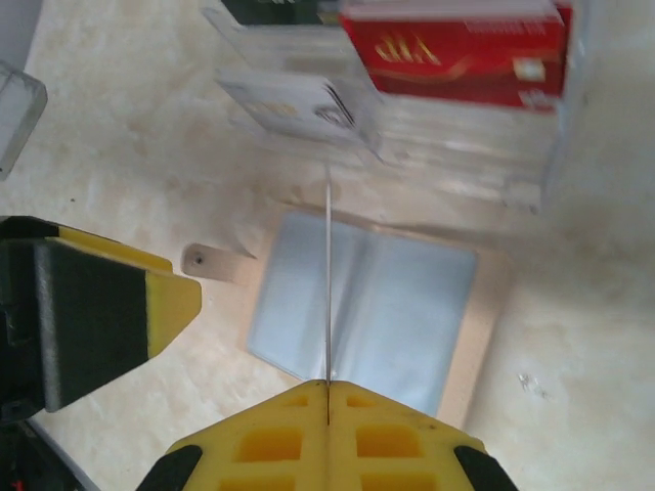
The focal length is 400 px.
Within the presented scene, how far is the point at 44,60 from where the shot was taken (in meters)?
0.503

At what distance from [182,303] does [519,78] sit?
169 mm

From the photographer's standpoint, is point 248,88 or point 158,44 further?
point 158,44

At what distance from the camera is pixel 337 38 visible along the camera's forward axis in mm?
212

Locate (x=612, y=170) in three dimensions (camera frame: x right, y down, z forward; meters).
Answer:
(0.130, -0.036, 0.182)

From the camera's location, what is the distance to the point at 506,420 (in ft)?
0.622

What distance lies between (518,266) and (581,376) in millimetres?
56

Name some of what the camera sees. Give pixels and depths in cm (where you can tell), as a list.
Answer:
- credit card (328, 266)
- dark card (271, 10)
- red card (461, 51): 16.3 cm
- card holder (367, 307): 22.5 cm
- clear box (450, 153)
- pale card (292, 107): 23.6 cm

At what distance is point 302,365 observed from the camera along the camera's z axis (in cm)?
23.9

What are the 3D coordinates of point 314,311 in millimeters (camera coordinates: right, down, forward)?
(-8, 37, 240)

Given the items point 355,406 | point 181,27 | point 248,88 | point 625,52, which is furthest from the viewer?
point 181,27

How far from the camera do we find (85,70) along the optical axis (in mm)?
446

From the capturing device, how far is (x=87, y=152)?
1.372 ft

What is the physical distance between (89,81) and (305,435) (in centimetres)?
50.0

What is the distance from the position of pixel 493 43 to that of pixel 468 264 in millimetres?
101

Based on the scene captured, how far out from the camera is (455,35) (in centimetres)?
15.6

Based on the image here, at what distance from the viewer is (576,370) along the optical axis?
7.02 inches

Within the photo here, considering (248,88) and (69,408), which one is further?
(69,408)
